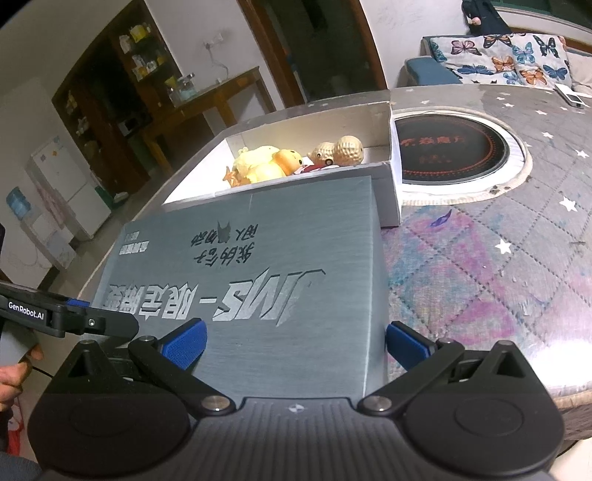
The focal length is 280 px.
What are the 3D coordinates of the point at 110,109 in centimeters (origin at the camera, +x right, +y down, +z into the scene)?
(-267.0, -211.4, 289.8)

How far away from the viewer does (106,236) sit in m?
2.711

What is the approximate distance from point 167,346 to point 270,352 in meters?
0.047

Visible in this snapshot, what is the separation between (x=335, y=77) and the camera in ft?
10.151

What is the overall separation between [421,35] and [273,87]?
4.242ft

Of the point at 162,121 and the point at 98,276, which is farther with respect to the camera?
the point at 162,121

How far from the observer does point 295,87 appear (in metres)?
2.131

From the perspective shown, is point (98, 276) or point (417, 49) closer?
point (98, 276)

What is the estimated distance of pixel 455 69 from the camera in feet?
4.053

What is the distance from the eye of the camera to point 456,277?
0.188m

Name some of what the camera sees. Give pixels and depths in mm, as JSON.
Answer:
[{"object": "worktop", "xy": [500, 266], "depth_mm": 176}]

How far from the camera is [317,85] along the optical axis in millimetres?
3412

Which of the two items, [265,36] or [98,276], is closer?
[98,276]

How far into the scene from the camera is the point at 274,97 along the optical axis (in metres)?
2.092

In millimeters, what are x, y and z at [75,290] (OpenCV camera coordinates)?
(-2218, 344, 2112)

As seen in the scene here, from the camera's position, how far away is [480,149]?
0.291m

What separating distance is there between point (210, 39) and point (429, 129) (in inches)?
91.98

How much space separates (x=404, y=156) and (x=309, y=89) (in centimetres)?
383.4
